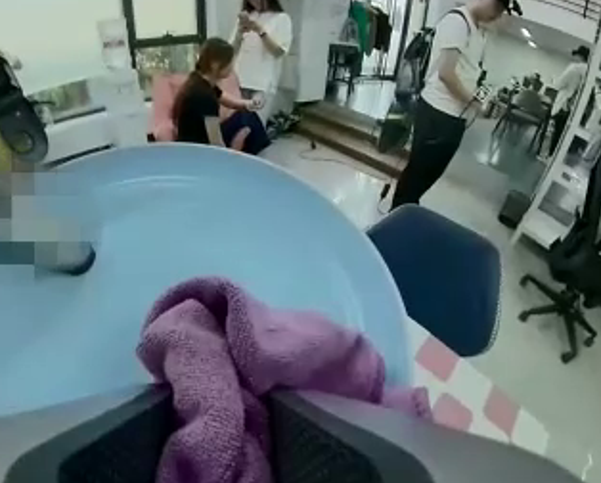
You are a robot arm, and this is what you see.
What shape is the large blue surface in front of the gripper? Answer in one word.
Round
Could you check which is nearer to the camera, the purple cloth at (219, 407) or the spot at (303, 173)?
The nearer one is the purple cloth at (219, 407).
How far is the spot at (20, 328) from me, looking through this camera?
Looks like 11cm.
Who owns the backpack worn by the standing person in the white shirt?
I can't tell from the photo who owns the backpack.
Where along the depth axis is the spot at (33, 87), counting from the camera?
Somewhere near 197cm.
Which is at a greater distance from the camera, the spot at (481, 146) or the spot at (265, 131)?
The spot at (481, 146), it's more distant.
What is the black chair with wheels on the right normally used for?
It is normally used for sitting on, often at a desk.
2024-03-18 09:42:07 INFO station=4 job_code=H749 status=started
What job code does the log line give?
The job code in the log line is H749.
